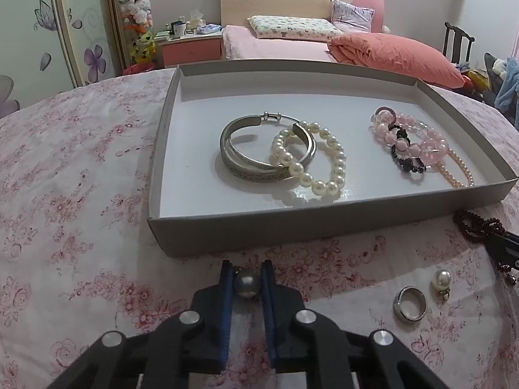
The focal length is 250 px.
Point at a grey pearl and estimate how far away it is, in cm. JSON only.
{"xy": [246, 280], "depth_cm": 11.7}
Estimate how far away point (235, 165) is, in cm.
16.8
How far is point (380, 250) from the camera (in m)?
0.137
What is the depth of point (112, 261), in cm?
13.0
